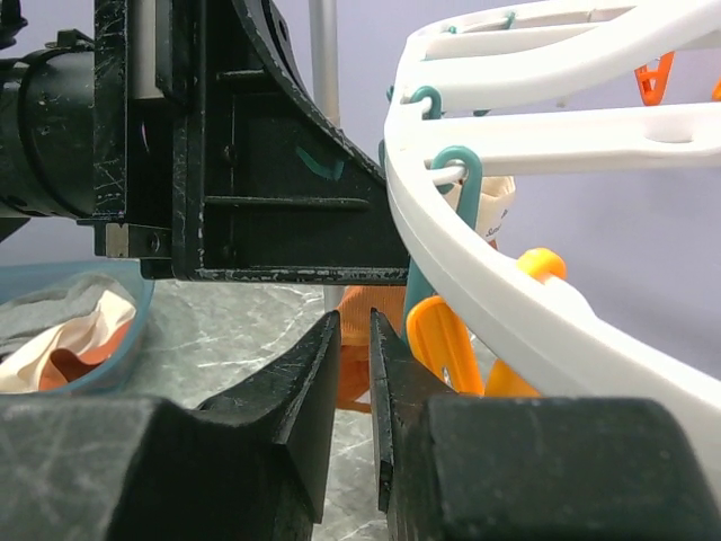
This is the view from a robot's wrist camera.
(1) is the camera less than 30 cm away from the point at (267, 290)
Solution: No.
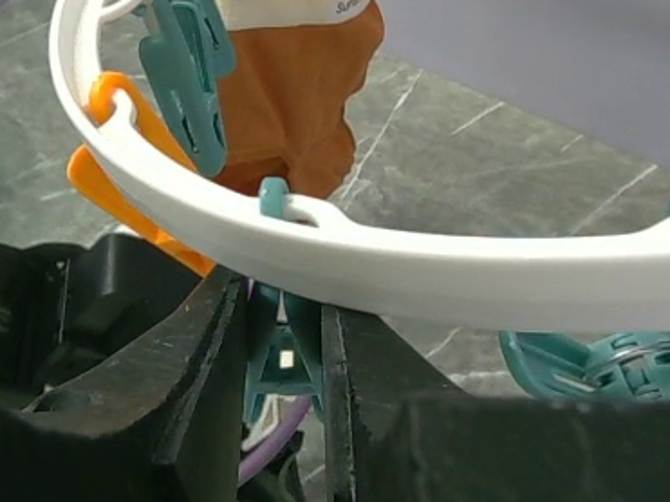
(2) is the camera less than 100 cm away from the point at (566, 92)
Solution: Yes.
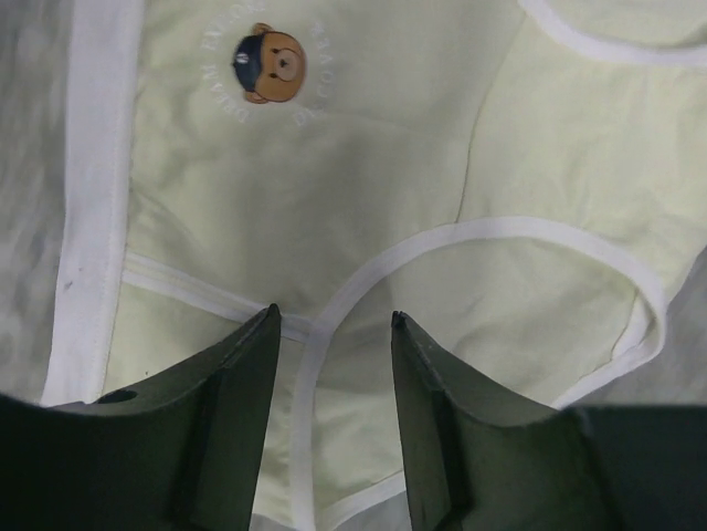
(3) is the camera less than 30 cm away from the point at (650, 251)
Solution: Yes.
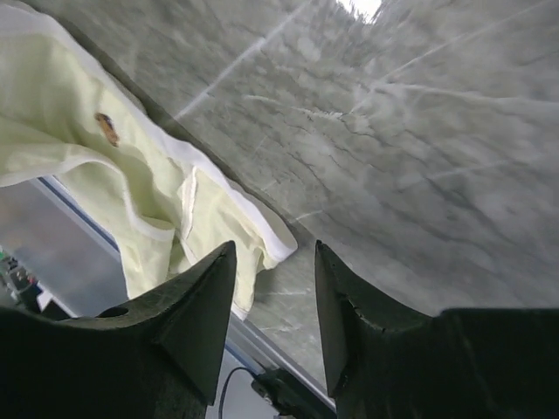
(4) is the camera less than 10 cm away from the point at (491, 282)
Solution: No.
